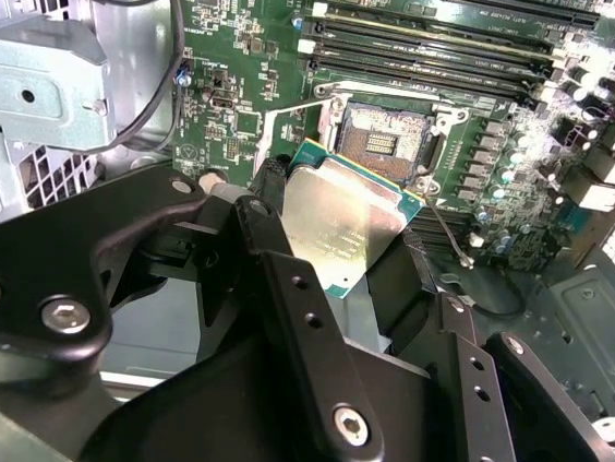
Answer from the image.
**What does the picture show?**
A black gripper is holding a computer processor over a green motherboard inside a metal case.

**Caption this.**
A gripper holding a processor beside its socket.

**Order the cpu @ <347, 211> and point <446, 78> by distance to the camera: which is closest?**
cpu @ <347, 211>

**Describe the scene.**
A black robotic gripper holds a processor with a silver metal lid near an open socket on a green circuit board. Long memory slots run along the top of the board, with many small components around them. Metal casing and a dark cable are visible at the left.

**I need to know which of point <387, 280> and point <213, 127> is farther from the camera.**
point <213, 127>

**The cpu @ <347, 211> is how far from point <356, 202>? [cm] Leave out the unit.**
0.4

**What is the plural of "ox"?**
The plural of "ox" is "oxen".

